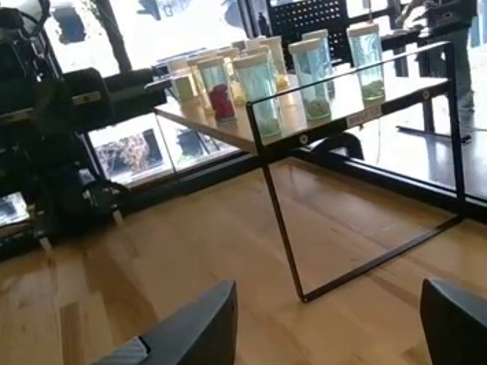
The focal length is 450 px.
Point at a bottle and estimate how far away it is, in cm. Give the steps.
Pixel: (305, 50)
Edges: (303, 42), (323, 119)
Apparent size = sqrt((323 - 303)**2 + (119 - 42)**2) = 80 px
Actual size ~ 6.8 cm
Depth = focal length * actual size / apparent size = 450 * 6.8 / 80 = 38.2 cm
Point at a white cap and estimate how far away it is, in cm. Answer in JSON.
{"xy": [369, 28], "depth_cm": 37.1}
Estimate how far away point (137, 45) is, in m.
3.459
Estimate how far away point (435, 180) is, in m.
0.525
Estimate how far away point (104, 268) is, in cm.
54.1
